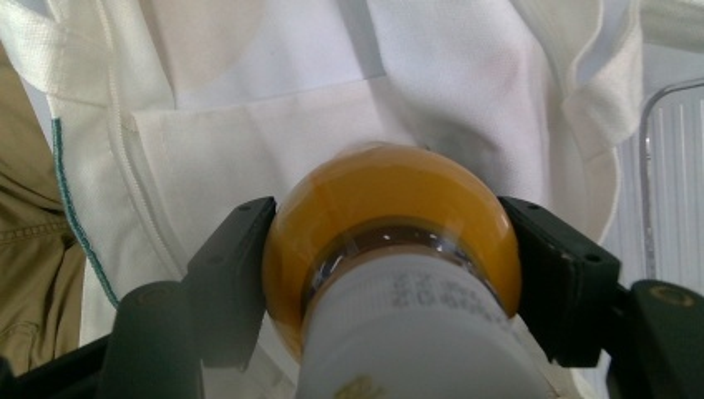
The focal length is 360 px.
How far is point (210, 346) from where the picture was taken?
Approximately 7.3 centimeters.
what depth is point (254, 260) at
That's 8.5 centimeters.
between point (435, 67) and point (337, 185) which is further from camera
It would be point (435, 67).
Please report the distance between the lens and point (283, 281).
Maybe 8.0 centimeters.
Which lies at a shorter distance from the camera: point (366, 290) or point (469, 198)?
That's point (366, 290).
